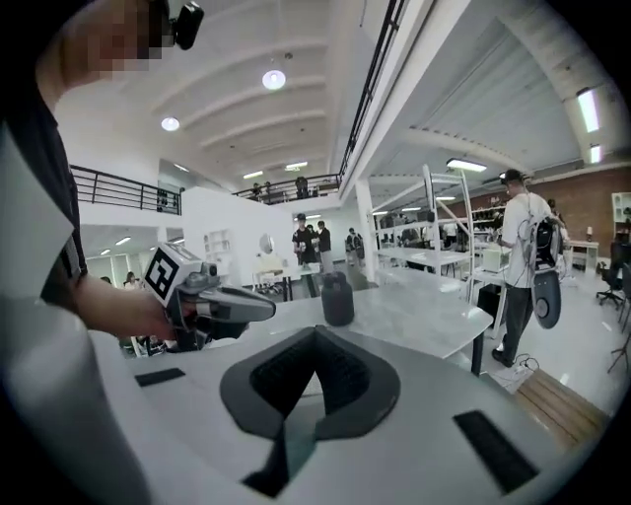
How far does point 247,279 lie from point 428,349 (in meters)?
4.617

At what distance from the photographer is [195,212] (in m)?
4.048

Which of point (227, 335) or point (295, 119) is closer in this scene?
point (227, 335)

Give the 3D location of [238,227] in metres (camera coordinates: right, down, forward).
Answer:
(-2.331, -0.800, 4.141)

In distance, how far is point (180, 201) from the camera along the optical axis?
13.527 ft

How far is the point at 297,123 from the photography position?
4.902 m

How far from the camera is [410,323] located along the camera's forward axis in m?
0.504

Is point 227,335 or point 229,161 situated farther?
point 229,161

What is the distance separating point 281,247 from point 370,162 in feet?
10.162

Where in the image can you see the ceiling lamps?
(274, 79)

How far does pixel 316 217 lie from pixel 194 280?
655.9 centimetres

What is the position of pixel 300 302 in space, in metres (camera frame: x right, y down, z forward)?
(-0.100, 0.308, 0.922)

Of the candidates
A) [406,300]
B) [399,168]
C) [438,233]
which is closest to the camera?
[406,300]

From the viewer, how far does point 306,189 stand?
5730mm

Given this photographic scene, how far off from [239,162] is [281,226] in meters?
5.470

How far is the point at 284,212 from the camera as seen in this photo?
13.837 feet

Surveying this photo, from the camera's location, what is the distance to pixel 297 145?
20.917 ft

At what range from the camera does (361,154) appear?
2370 millimetres
